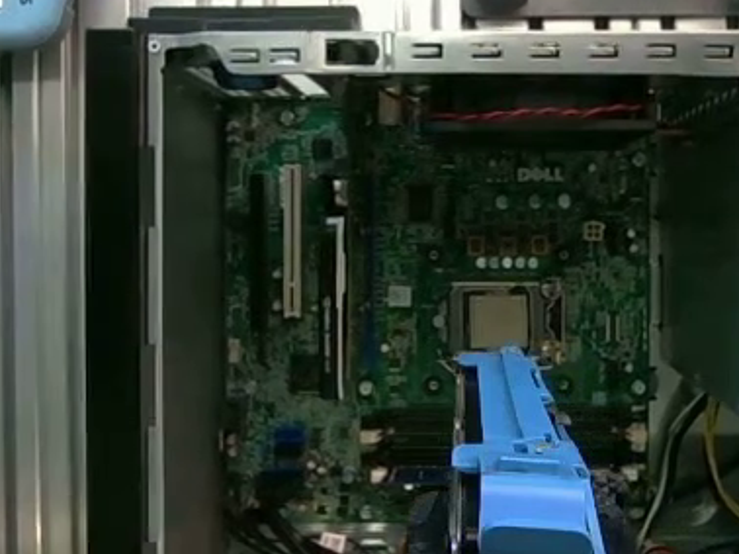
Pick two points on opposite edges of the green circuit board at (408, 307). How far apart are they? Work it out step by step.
Real size: about 24.2 cm
Edges: (227, 307), (648, 307)
Apparent size = 648 - 227 = 421 px
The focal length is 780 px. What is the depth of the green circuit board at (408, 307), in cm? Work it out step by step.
Distance = focal length * real size / apparent size = 780 * 24.2 / 421 = 44.8 cm
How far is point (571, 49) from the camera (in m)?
0.29
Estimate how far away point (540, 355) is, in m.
0.44
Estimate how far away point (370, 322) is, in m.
0.44
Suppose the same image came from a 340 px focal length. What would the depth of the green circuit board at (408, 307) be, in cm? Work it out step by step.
Distance = focal length * real size / apparent size = 340 * 24.2 / 421 = 19.5 cm
